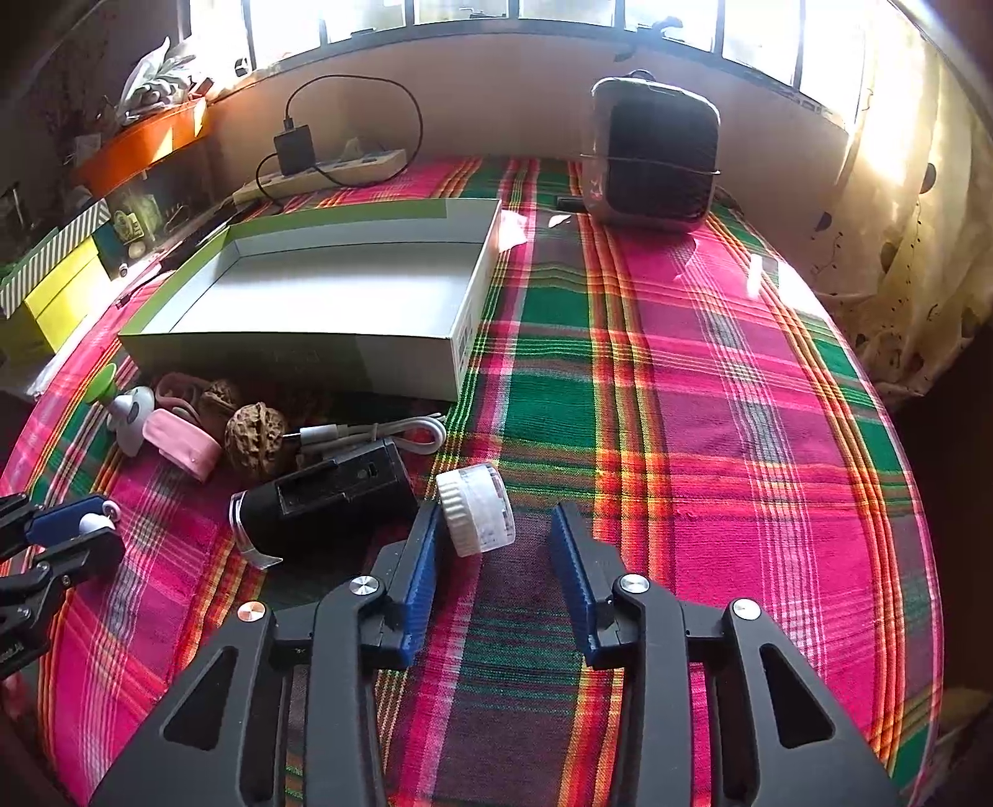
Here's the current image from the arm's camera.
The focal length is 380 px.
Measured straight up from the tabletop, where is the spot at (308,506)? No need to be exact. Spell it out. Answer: two centimetres
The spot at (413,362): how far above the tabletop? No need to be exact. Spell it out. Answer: two centimetres
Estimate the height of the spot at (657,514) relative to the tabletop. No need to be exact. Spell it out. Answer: zero centimetres
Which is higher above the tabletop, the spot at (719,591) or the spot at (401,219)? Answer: the spot at (401,219)
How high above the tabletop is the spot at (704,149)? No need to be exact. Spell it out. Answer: nine centimetres
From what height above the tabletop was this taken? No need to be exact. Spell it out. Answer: twelve centimetres
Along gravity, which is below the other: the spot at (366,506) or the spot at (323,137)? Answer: the spot at (366,506)
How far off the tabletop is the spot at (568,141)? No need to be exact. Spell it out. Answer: three centimetres
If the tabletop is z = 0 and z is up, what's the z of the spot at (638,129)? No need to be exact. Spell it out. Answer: nine centimetres
